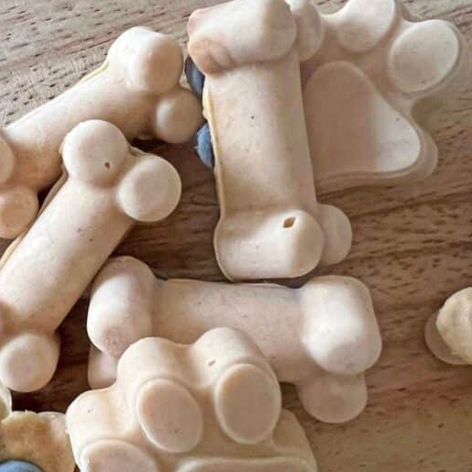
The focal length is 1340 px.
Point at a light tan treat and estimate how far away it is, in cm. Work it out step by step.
Position in the image: (268, 312)
Edges: (90, 301), (380, 349)
Size in pixels = √((380 − 90)² + (349 − 301)²) = 294 px
Real size ≈ 4.7 cm
Distance = focal length × real size / size in pixels = 1340 × 4.7 / 294 = 21.4 cm
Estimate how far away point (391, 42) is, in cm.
21.9
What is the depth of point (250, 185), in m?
0.215
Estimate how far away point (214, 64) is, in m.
0.215
